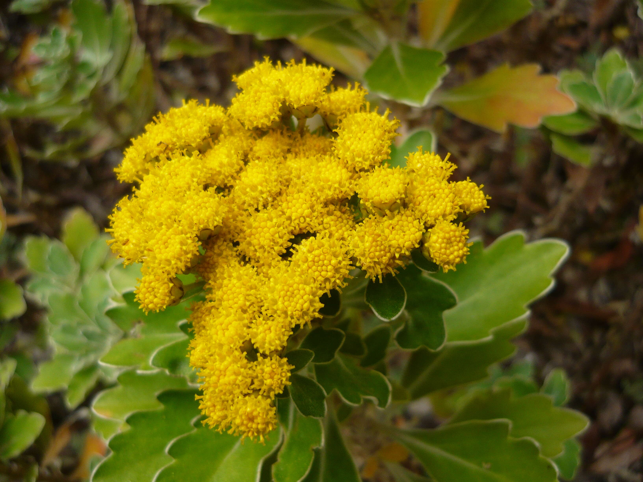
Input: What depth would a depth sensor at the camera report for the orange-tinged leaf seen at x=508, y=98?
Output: 0.125 metres
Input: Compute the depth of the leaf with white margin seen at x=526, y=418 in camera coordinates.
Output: 0.121 metres
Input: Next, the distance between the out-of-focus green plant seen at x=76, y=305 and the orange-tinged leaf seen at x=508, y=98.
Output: 0.099 metres
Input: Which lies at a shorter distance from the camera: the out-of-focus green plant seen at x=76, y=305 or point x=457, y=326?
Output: Point x=457, y=326
